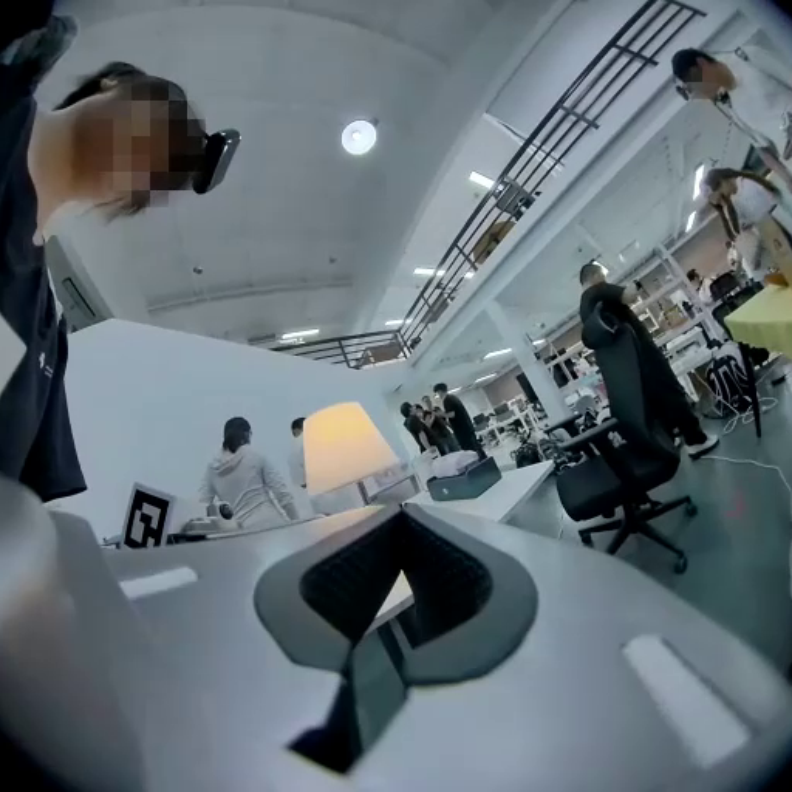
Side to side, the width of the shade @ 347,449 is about 15.6 cm.
